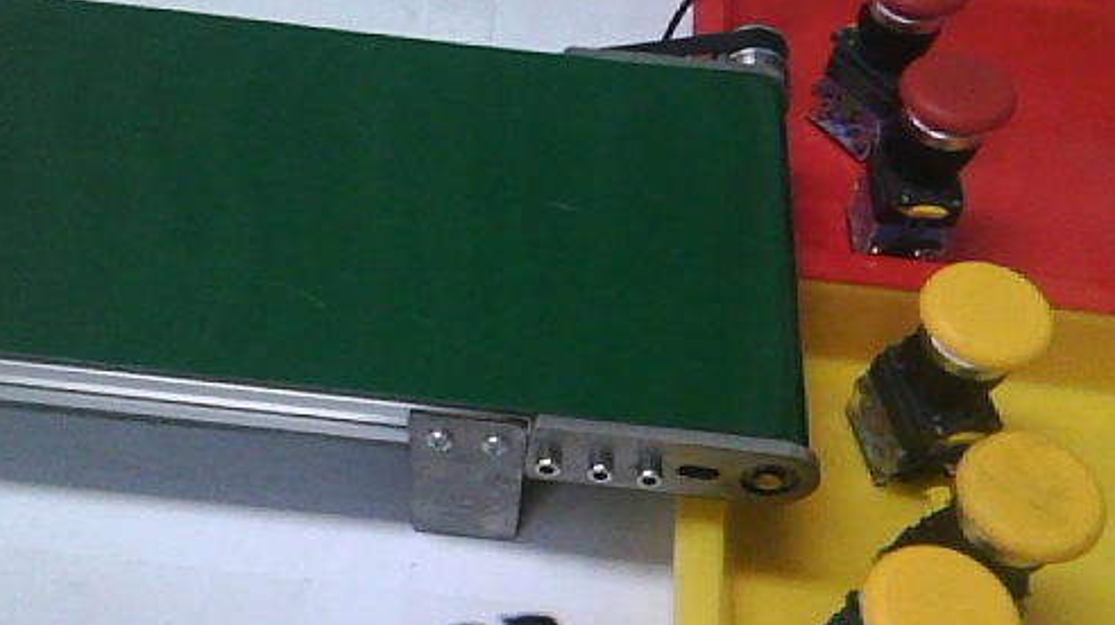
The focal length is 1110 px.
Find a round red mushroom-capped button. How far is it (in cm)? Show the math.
Location: (959, 96)
Opposite edges: (902, 76), (1011, 112)
Size in the image = √((1011 − 902)² + (112 − 76)²) = 115 px
True size ≈ 3.7 cm
Distance from the camera = focal length × true size / size in the image = 1110 × 3.7 / 115 = 35.7 cm
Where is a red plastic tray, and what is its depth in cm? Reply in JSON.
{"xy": [1100, 193], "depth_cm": 46.1}
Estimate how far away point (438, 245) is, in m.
0.337
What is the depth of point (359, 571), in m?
0.353
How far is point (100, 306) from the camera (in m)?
0.316
